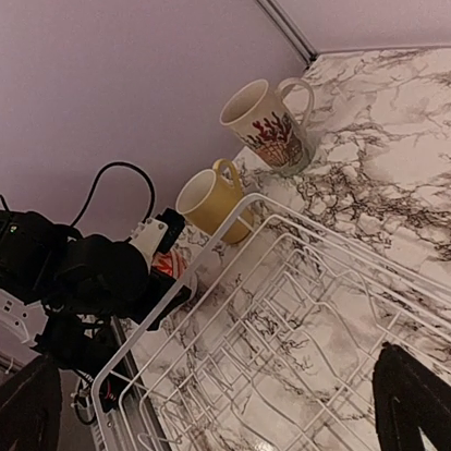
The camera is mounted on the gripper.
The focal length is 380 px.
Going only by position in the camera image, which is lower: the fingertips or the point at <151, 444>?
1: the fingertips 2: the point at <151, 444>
2
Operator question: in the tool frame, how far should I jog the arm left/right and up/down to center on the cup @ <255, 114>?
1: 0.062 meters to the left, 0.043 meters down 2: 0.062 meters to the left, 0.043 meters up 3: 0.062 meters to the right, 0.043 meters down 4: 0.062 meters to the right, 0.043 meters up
3
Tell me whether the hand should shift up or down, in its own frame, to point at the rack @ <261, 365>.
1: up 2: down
2
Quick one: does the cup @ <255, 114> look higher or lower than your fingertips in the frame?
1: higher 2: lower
1
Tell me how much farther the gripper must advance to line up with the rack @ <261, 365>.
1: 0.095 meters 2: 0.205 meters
2
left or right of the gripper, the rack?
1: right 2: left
1
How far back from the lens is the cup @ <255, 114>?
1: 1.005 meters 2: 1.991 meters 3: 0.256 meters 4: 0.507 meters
4
